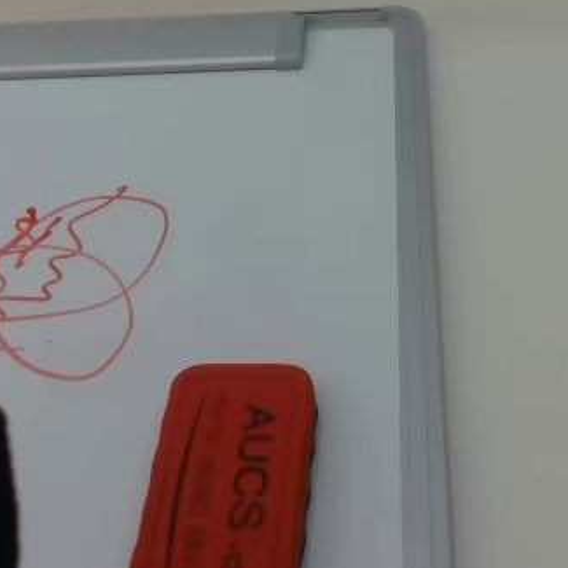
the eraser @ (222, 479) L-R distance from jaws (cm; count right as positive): -4.2
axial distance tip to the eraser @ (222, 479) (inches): 8.6
